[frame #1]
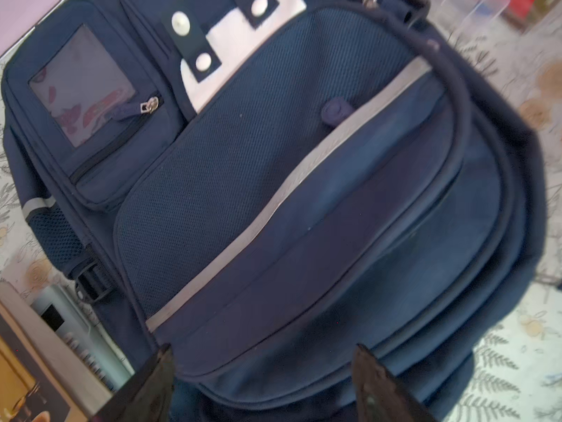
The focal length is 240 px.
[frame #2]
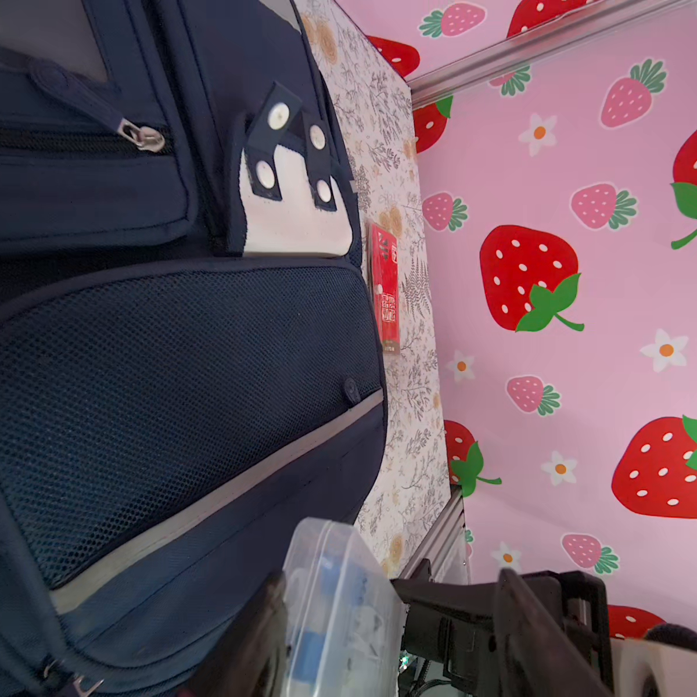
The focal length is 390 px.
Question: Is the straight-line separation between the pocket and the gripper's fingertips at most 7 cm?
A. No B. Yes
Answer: A.

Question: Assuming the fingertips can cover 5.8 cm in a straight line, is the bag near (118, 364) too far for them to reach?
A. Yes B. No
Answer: A.

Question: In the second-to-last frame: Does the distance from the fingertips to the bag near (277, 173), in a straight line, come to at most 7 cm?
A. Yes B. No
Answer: B.

